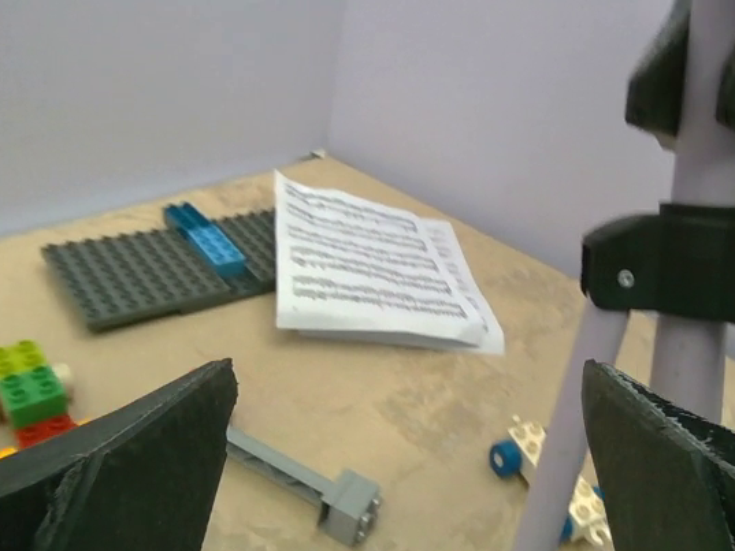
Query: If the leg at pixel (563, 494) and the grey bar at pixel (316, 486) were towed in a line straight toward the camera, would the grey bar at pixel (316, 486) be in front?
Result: no
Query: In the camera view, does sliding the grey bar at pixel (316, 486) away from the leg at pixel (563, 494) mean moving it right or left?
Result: left
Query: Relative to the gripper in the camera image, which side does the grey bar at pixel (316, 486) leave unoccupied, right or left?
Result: right
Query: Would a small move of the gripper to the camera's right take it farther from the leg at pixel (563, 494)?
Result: no
